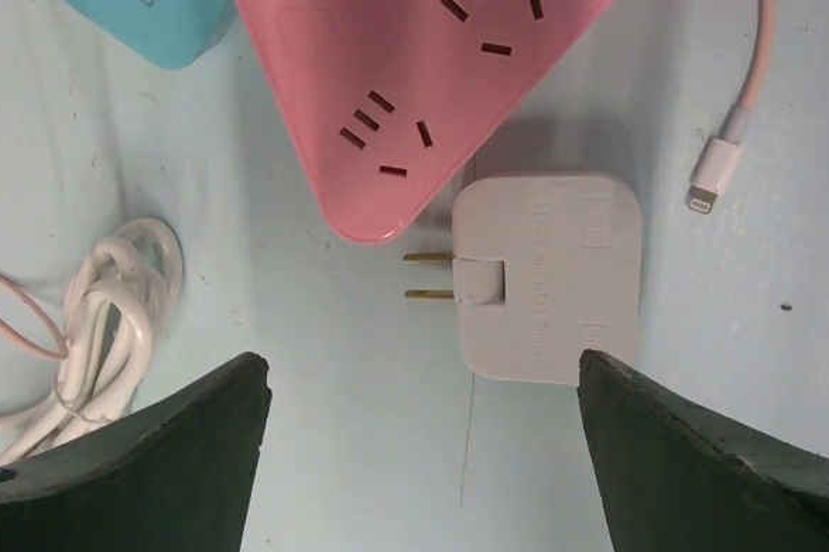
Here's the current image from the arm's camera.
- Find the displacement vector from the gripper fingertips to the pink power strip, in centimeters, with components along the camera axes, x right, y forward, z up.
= (-0.3, -0.1, 7.9)
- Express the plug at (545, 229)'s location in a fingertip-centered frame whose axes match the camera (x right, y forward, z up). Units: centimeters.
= (3.6, 2.7, 3.7)
